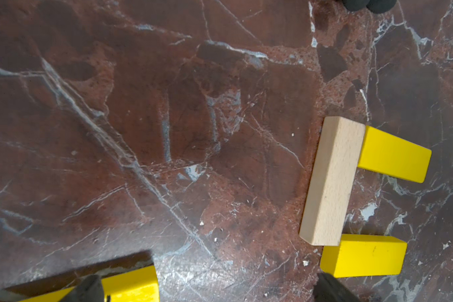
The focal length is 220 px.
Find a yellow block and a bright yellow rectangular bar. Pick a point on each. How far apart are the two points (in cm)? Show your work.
Yellow block: at (366, 255), depth ≈ 18.8 cm
Bright yellow rectangular bar: at (390, 155), depth ≈ 18.2 cm
Offset in the image plane ≈ 8.0 cm
Depth offset = 18.8 - 18.2 = 0.6 cm
Distance = sqrt(offset in the image plane^2 + depth offset^2) = sqrt(8.0^2 + 0.6^2) = 8.0 cm
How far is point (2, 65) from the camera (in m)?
0.100
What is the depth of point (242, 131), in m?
0.147
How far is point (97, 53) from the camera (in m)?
0.112
